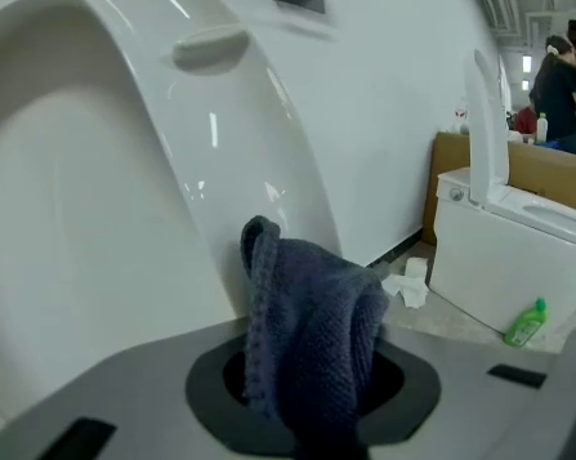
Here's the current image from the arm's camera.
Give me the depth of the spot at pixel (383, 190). approx. 706 mm
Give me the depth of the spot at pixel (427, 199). approx. 932 mm
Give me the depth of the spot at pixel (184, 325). approx. 460 mm
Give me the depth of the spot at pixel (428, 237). approx. 987 mm
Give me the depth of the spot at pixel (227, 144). approx. 385 mm
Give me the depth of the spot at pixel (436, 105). approx. 728 mm
